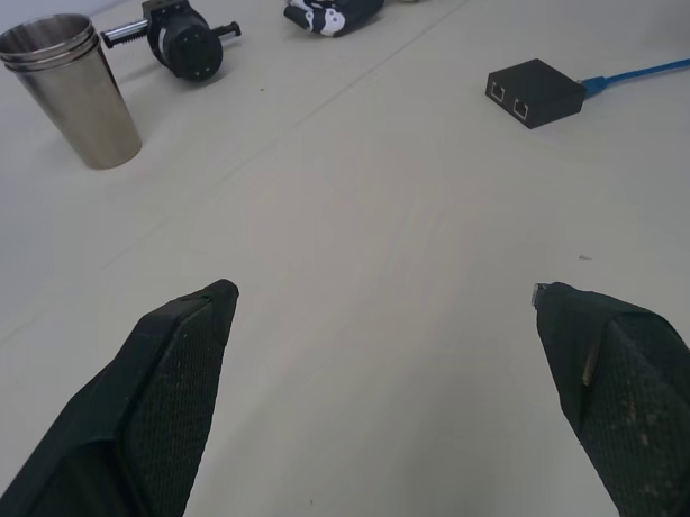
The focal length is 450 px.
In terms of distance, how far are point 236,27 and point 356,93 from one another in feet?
0.518

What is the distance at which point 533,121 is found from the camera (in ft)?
1.013

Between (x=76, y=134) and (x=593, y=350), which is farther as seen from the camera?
(x=76, y=134)

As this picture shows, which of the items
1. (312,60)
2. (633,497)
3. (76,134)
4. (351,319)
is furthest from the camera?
(312,60)

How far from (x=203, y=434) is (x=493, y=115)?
0.315 metres

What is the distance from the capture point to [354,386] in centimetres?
19.6

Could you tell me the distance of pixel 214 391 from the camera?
0.290 feet

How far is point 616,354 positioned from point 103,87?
0.345 metres

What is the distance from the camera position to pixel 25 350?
24.0 centimetres

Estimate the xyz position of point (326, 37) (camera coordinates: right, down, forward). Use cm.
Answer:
(-1.9, -22.0, 44.1)

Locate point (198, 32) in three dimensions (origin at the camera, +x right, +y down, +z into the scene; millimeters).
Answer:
(-124, -192, 374)

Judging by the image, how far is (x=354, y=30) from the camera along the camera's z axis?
44.4 centimetres

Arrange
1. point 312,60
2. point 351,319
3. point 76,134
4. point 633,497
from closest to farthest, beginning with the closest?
point 633,497
point 351,319
point 76,134
point 312,60

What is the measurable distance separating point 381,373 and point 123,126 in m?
0.272

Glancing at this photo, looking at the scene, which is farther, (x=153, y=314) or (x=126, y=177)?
(x=126, y=177)

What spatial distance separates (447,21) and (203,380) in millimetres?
454

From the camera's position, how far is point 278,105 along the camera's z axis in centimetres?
37.2

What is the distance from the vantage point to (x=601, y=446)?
0.075 m

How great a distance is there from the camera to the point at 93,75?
11.76 inches

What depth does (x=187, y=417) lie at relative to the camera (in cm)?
7.4

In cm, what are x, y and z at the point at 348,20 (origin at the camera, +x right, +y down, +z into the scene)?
(0.4, -23.1, 42.9)

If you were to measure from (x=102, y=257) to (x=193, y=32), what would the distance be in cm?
21.4

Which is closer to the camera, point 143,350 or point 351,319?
point 143,350
